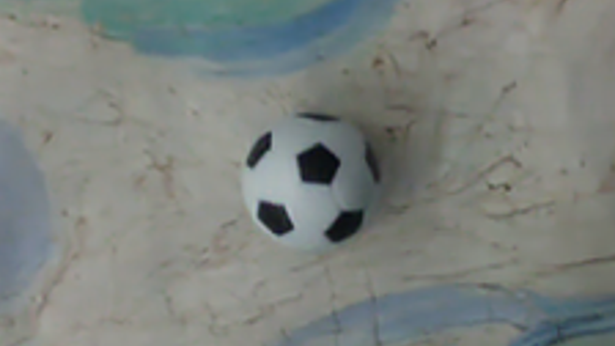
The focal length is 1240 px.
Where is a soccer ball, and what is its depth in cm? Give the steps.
Location: (308, 182)
Edges: (242, 181), (377, 181)
Apparent span = 377 - 242 = 135 px
Physical span ≈ 3.3 cm
Distance from the camera = focal length × physical span / apparent span = 1240 × 3.3 / 135 = 30.3 cm
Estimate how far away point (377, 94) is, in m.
0.321
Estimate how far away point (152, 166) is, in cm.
32.8
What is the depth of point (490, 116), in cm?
32.1
